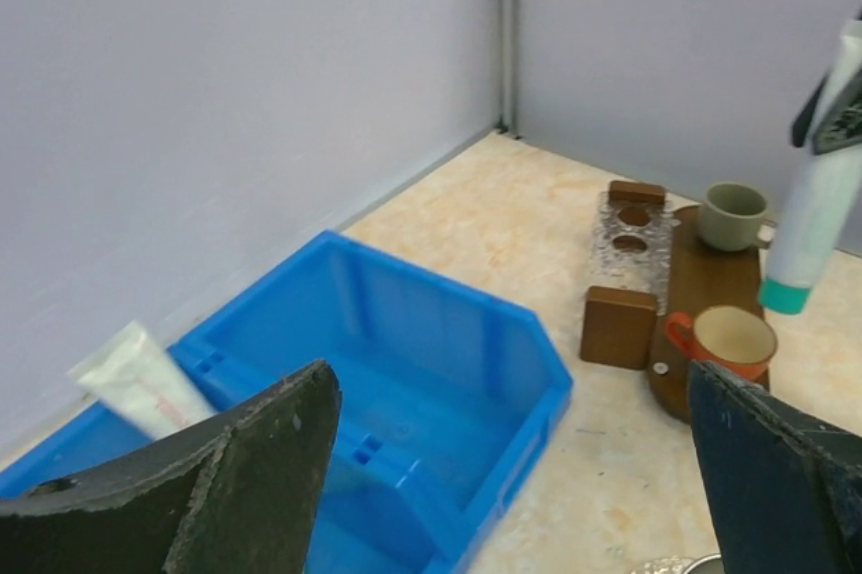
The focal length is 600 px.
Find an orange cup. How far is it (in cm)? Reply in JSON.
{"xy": [724, 335], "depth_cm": 45.9}
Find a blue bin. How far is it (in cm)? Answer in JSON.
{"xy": [439, 353], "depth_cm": 50.9}
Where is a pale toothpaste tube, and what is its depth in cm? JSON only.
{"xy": [830, 174], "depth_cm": 31.3}
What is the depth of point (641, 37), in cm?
74.8
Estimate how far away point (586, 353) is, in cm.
54.0
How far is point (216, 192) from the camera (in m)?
0.583
